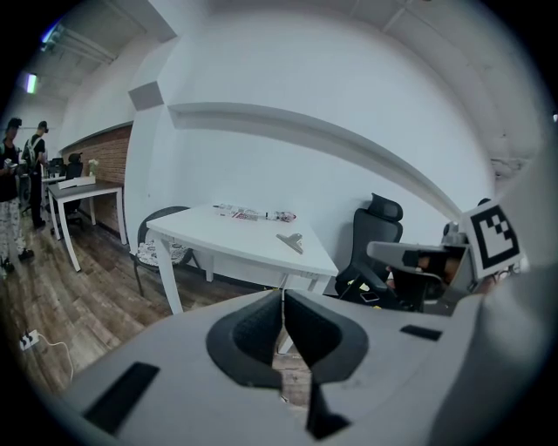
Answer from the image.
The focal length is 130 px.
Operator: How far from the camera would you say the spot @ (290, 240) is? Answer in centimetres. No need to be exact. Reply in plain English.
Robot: The depth is 62 cm.
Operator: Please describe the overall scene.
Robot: The photo is a wide-angle view of a white-walled indoor room with a wood-look floor, seen from behind a gripper with dark jaws. A white table with a few items on it stands in the middle, with a black office chair to its right and another chair to its left. Two people in dark caps stand at the far left near another table, and a black-and-white square marker is visible at the right.
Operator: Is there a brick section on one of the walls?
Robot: Yes, there is.
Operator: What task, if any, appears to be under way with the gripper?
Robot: No clear task; the gripper is holding nothing evident.
